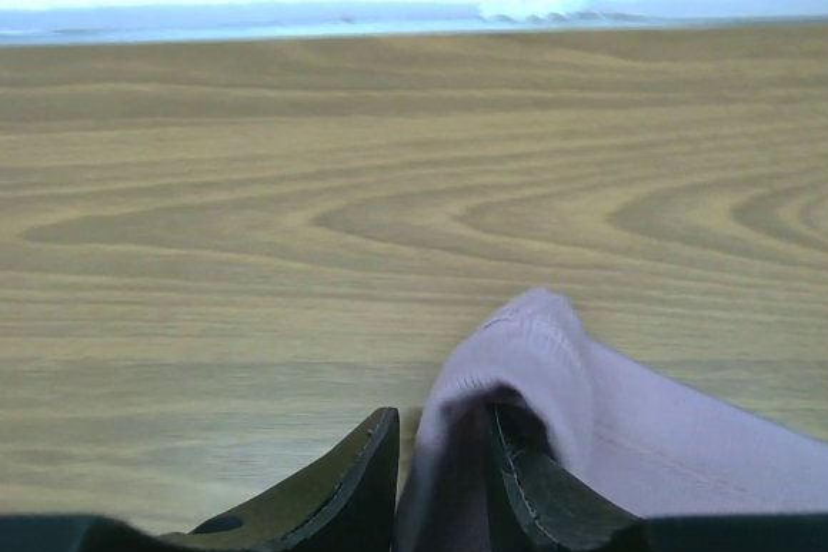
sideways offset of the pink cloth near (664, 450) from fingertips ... right: 0.06 m
